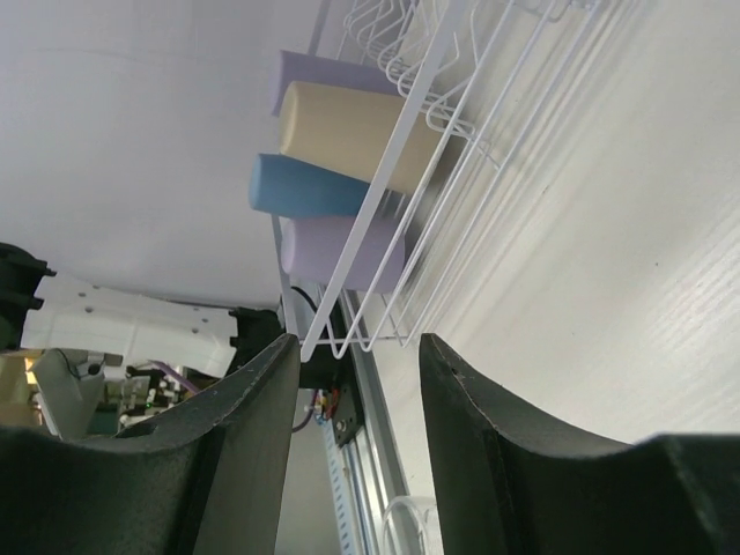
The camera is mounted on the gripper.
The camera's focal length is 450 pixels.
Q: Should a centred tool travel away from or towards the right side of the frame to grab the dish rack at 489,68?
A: towards
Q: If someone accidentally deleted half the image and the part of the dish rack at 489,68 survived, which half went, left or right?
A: left
